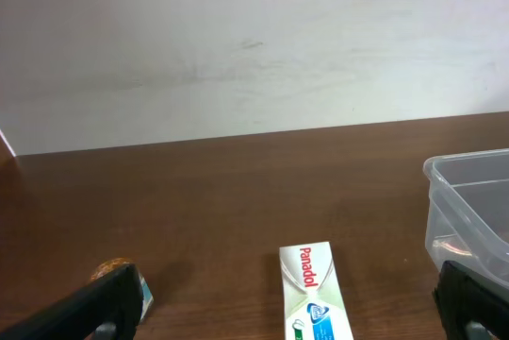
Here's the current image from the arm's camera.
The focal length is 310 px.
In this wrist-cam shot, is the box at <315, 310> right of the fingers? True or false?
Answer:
true
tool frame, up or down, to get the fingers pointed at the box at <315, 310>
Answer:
down
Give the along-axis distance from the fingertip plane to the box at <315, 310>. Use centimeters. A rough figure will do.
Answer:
~10 cm
